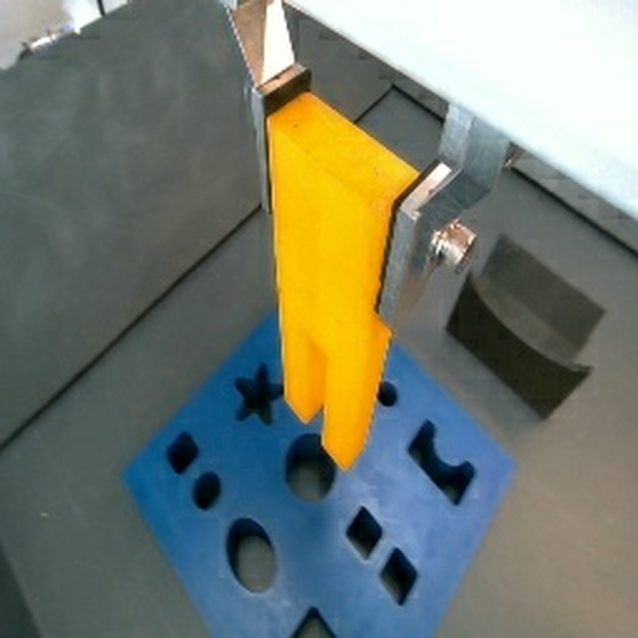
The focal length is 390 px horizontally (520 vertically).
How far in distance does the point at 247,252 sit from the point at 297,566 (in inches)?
10.82

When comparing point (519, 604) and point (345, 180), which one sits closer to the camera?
point (345, 180)

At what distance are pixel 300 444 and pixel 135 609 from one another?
0.536 feet

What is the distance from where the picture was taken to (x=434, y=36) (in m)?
0.07

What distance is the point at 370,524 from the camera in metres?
0.31

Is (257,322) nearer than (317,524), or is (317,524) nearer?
(317,524)

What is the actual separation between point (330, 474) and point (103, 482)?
0.675 feet

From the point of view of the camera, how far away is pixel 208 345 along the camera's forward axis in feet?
1.35

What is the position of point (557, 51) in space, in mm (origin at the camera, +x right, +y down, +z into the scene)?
(39, -33, 62)

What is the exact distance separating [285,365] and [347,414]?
4.4 cm

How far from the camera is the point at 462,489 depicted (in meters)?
0.32

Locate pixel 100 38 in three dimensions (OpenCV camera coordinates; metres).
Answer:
(-0.207, -0.209, 0.380)

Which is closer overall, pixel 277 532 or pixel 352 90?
pixel 277 532

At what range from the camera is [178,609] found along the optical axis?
31.0cm

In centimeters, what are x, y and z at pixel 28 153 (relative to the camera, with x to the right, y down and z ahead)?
(-26.0, -11.6, 35.5)

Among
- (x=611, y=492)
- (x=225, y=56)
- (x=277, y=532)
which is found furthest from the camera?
(x=225, y=56)

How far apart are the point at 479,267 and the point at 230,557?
14.11 inches

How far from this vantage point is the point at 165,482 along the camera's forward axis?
0.993ft

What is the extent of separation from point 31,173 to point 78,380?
0.15 meters

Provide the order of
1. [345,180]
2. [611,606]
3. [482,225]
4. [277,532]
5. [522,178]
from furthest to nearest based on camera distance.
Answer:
[522,178]
[482,225]
[611,606]
[277,532]
[345,180]

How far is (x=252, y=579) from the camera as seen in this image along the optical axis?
319 mm

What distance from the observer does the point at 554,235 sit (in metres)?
0.48

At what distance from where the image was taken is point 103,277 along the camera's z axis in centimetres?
39.7
